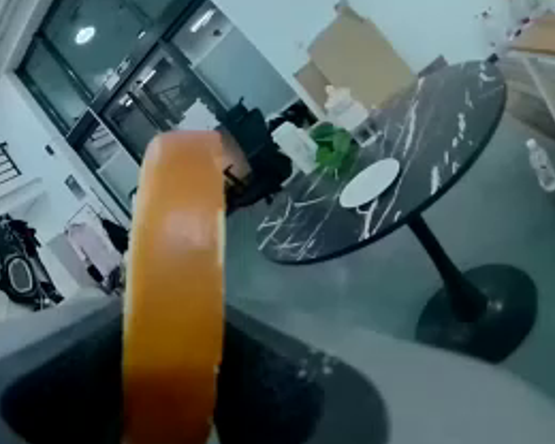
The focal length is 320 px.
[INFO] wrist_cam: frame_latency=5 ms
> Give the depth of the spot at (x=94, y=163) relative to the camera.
4.65 meters
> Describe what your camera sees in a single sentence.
A curved orange object stands close to the camera between dark gripper parts, with a round black marble-patterned table holding a white plate and something green and leafy behind it, in a room with glass-paned walls.
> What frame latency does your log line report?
The log reports a frame latency of 5 ms.
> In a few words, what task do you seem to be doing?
Possibly moving the orange object to the plate
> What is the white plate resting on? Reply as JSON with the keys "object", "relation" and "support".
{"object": "white plate", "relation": "on", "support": "round black marble-patterned table"}
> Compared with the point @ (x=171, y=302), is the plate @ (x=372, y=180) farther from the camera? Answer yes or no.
Yes
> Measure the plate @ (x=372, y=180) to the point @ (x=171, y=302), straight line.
0.73 meters
